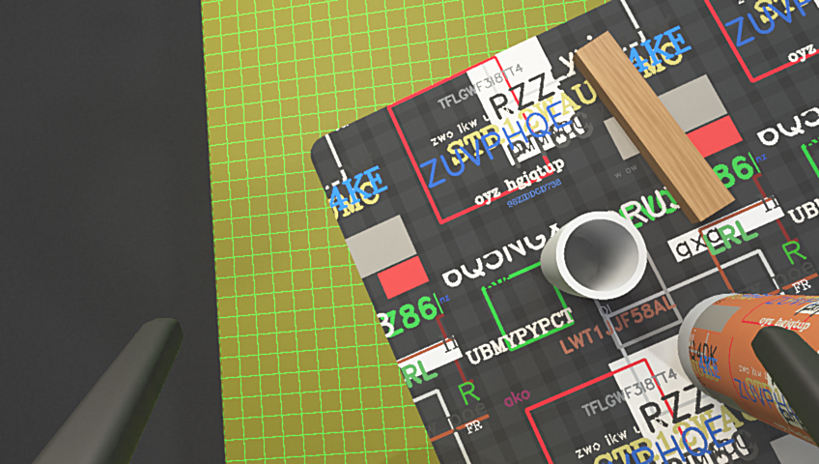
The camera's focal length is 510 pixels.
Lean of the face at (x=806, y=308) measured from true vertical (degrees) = 0 deg
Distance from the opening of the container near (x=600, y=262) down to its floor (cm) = 6 cm
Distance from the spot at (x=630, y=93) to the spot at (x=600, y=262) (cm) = 10 cm
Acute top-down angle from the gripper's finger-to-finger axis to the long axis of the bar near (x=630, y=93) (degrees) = 57 deg
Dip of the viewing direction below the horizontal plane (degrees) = 82 deg
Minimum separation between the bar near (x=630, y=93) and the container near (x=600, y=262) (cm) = 5 cm
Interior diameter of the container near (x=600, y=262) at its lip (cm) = 3 cm
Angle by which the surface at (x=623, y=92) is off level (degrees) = 0 deg
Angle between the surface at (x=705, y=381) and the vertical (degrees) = 0 deg
